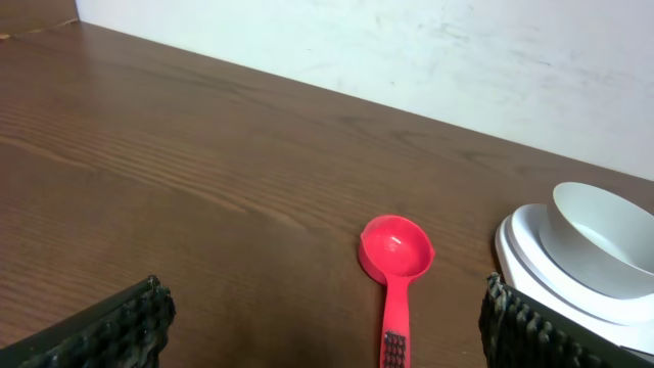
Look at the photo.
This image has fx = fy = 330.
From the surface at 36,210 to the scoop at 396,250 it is 31 cm.
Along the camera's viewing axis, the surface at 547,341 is 7 cm out.
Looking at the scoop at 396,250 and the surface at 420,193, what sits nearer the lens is the scoop at 396,250.
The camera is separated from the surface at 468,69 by 54 cm.
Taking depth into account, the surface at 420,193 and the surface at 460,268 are 11 cm apart.
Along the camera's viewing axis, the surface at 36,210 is 28 cm out.
